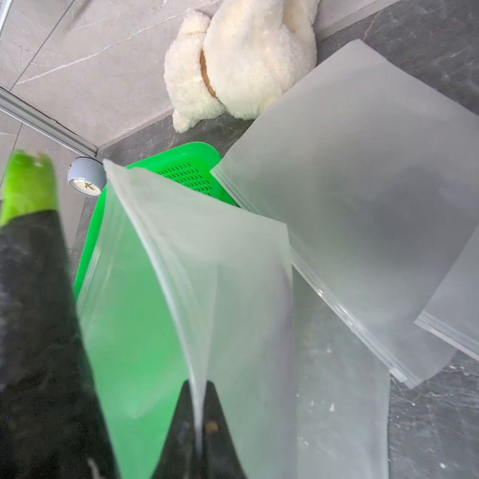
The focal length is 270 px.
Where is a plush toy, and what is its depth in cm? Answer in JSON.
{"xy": [239, 57], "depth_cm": 30.1}
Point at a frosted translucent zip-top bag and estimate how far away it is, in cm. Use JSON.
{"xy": [367, 162], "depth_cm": 22.6}
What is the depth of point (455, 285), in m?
0.190
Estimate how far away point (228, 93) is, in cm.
34.5
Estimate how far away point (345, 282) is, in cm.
23.1
